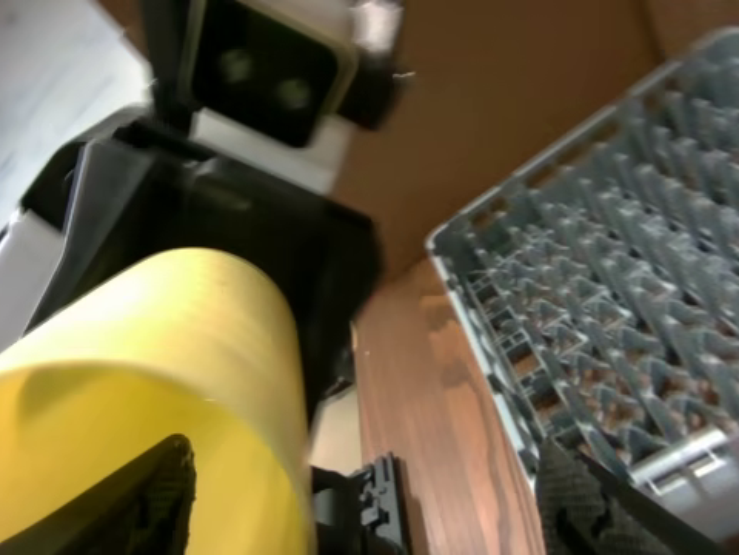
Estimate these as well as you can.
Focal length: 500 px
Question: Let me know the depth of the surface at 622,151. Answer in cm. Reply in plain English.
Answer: From the lens, the surface at 622,151 is about 68.7 centimetres away.

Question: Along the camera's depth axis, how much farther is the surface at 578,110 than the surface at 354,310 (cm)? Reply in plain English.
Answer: From the viewpoint, the surface at 578,110 is farther than the surface at 354,310 by approximately 68.2 centimetres.

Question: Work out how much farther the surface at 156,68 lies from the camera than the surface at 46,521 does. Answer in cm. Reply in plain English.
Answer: In this image, the surface at 156,68 is behind the surface at 46,521 by roughly 13.7 centimetres.

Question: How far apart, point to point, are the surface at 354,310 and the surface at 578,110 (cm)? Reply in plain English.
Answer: The straight-line distance between the surface at 354,310 and the surface at 578,110 is 82.3 centimetres.

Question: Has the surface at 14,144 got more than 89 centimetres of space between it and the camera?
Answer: Yes

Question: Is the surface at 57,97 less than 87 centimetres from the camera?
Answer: No

